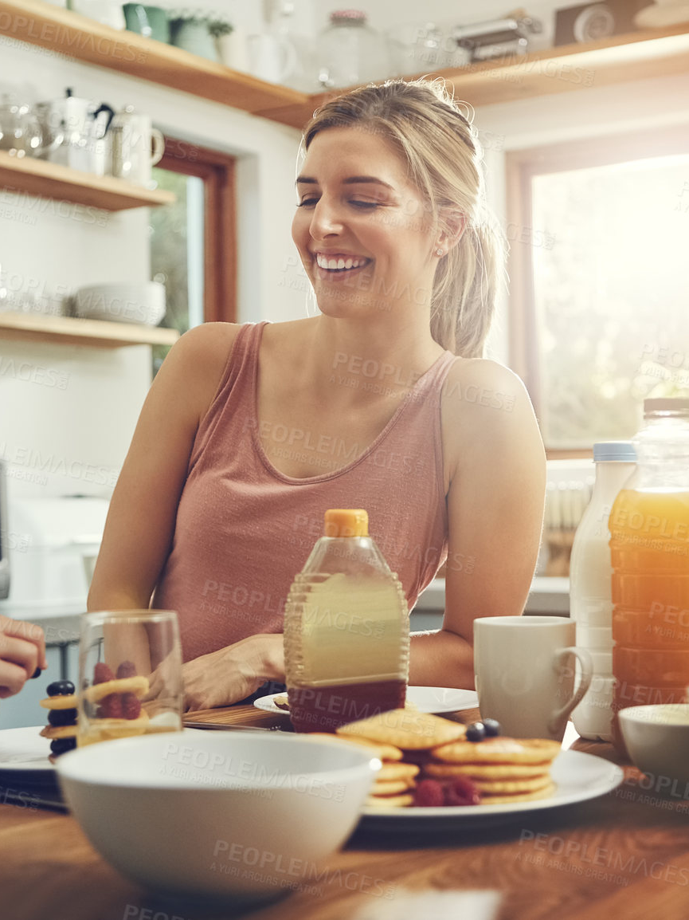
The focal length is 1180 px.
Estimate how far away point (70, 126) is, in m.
3.346
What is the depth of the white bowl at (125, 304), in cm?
343.8
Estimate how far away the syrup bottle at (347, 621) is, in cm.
92.8
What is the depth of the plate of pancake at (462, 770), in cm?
73.4
